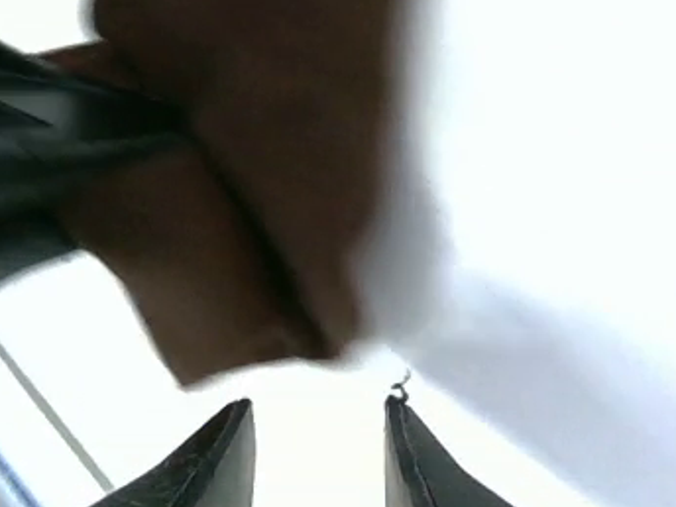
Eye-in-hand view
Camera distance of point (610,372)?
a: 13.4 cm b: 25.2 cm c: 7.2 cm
a
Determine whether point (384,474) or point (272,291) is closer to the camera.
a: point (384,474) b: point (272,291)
b
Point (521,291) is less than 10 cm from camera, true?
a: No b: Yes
a
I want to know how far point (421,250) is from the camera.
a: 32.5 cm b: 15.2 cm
b
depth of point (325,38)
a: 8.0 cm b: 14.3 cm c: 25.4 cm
b
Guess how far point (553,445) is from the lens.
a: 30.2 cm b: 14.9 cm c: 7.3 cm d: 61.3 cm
b
